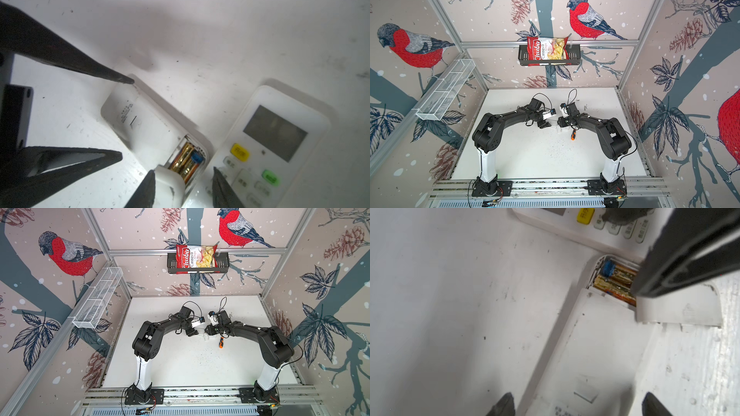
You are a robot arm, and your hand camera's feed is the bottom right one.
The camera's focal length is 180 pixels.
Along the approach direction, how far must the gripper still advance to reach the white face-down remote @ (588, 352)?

roughly 22 millimeters

